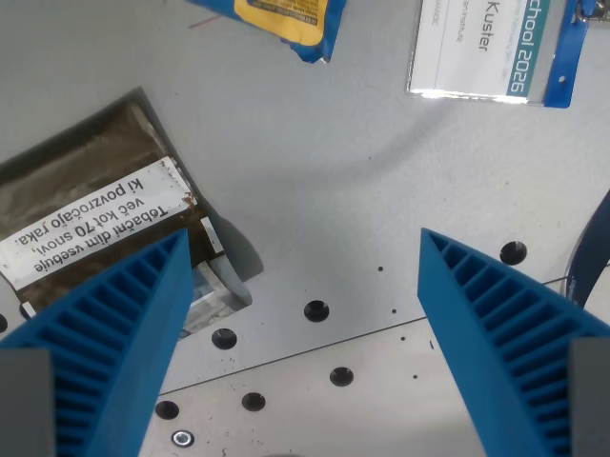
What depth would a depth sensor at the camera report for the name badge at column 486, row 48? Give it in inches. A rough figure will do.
13 inches.
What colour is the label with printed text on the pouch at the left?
White
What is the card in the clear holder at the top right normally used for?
Showing who someone is
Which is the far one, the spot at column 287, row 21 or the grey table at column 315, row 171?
The grey table.
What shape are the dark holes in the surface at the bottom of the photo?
The dark holes are round.
